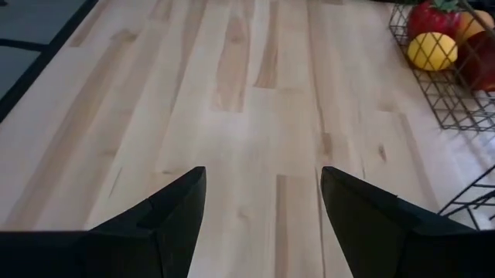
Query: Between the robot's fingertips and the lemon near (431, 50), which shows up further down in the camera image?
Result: The robot's fingertips
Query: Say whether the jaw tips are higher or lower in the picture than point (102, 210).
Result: Higher
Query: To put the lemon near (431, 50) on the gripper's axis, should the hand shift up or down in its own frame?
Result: Up
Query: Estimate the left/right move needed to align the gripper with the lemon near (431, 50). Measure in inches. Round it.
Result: Right: 10 in
